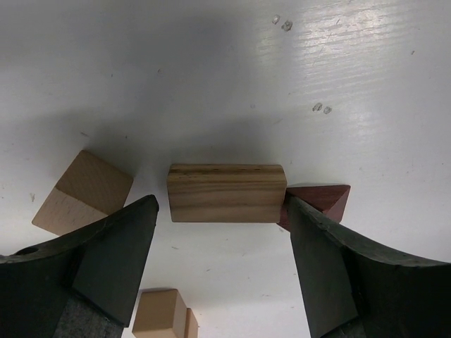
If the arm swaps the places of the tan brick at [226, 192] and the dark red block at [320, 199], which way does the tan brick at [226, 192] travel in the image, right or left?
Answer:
right
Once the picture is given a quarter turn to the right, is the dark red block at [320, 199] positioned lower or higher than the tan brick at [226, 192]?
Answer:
lower
